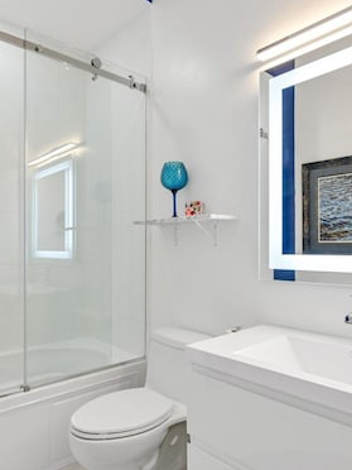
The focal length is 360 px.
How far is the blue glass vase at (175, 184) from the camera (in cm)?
194.2
